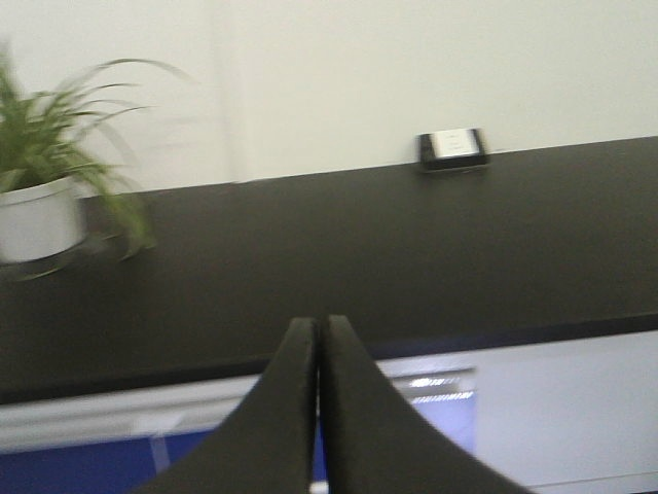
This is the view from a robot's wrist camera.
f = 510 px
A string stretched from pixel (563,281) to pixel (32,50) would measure 1.130 metres.
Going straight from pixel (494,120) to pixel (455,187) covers 0.292 metres.
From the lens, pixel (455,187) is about 0.998 metres away.
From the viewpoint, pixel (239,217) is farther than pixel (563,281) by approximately 0.324 metres.
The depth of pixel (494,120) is 1.190 metres.
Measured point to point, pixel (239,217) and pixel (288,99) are 0.345 metres apart.
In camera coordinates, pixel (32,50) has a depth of 1.110 metres.
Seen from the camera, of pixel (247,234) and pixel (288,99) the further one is pixel (288,99).
